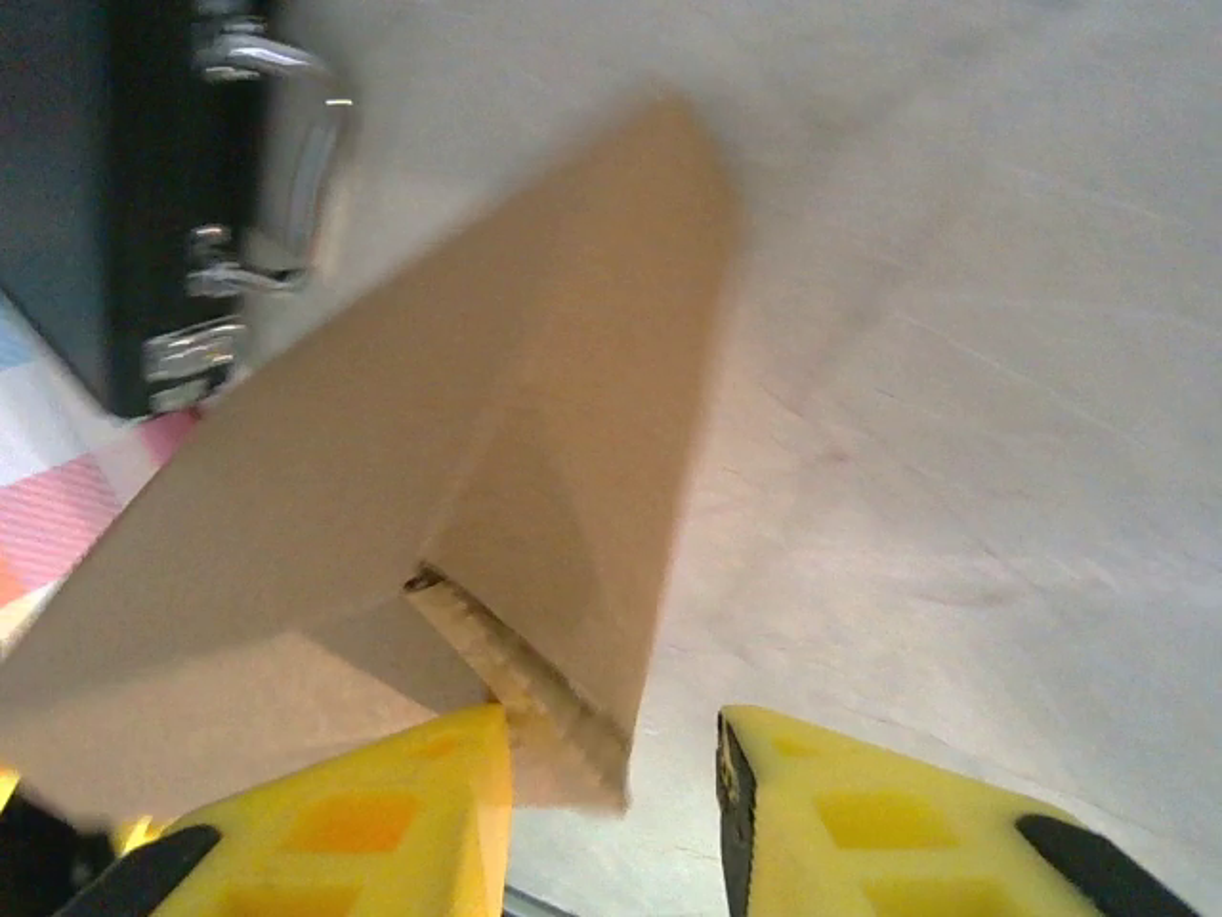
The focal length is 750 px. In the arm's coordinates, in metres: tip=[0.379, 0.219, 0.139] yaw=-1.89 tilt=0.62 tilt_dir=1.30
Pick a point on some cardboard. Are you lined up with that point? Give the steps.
Cardboard: at (545, 501)
Going straight down, the gripper lands at: (614, 744)
Gap right in the image ≈ -0.017 m
Gap up in the image ≈ 0.025 m
Image right, in the arm's axes = (cos(yaw), sin(yaw)) = (cos(-1.89), sin(-1.89)) = (-0.314, -0.949)
Image up, in the arm's axes = (-sin(yaw), cos(yaw)) = (0.949, -0.314)
Move = gap right × image right + gap up × image up = -0.017 × (-0.314, -0.949) + 0.025 × (0.949, -0.314) = (0.029, 0.008) m
New position = tip + move = (0.379, 0.219) + (0.029, 0.008) = (0.408, 0.227) m
Distance to move = √(0.029² + 0.008²) = 0.030 m
Lined up (within 0.02 m)? 0.030 ≥ 0.02, so no
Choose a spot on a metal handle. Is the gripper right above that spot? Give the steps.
Metal handle: at (239, 52)
Going straight down, the gripper lands at: (614, 744)
Gap right in the image ≈ -0.205 m
Gap up in the image ≈ 0.081 m
Image right, in the arm's axes = (cos(yaw), sin(yaw)) = (cos(-1.89), sin(-1.89)) = (-0.314, -0.949)
Image up, in the arm's axes = (-sin(yaw), cos(yaw)) = (0.949, -0.314)
Move = gap right × image right + gap up × image up = -0.205 × (-0.314, -0.949) + 0.081 × (0.949, -0.314) = (0.141, 0.169) m
New position = tip + move = (0.379, 0.219) + (0.141, 0.169) = (0.520, 0.388) m
Distance to move = √(0.141² + 0.169²) = 0.220 m
Lined up (within 0.02 m)? 0.220 ≥ 0.02, so no
